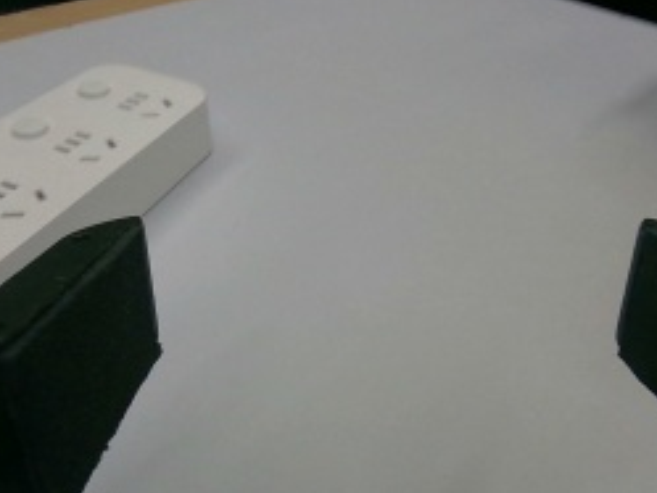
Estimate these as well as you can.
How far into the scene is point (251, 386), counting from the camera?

Roughly 19.7 cm.

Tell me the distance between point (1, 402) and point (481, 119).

~33.6 cm

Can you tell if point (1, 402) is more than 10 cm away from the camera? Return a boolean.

False

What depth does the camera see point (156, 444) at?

Close to 17.9 cm.

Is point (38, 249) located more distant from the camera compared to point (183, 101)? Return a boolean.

False

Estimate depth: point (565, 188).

The camera is 30.6 cm from point (565, 188).

